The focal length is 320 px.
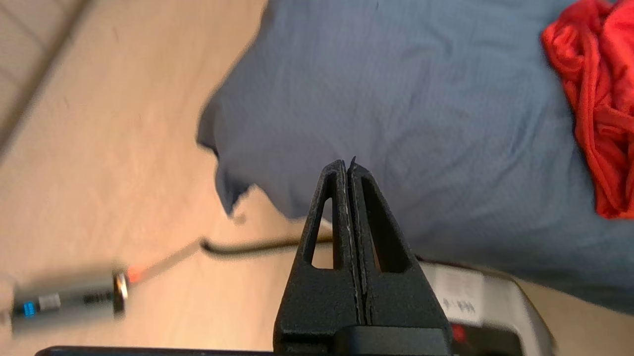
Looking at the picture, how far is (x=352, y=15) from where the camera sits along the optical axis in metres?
0.356

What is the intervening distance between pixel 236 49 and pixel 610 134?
1.099 m

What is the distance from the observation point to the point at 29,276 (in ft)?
2.848

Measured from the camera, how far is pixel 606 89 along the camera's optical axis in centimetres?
35.0

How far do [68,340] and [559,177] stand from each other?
112.4cm

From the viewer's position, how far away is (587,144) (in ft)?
1.147

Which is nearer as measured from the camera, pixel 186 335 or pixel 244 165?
pixel 244 165

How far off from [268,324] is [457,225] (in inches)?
25.94

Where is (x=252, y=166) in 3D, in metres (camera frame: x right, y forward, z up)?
(-0.081, 0.407, 0.020)

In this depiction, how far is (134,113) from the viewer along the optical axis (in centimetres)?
104.5

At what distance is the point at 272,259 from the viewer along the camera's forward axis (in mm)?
937

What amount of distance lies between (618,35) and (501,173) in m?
0.205

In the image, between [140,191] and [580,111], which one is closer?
[580,111]

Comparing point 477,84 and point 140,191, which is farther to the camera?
point 140,191

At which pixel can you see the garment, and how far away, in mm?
[599,113], 345 mm

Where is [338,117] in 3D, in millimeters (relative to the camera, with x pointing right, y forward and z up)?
(24, 354, 71)

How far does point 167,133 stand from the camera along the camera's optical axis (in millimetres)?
1036

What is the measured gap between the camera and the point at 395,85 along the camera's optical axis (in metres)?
0.347
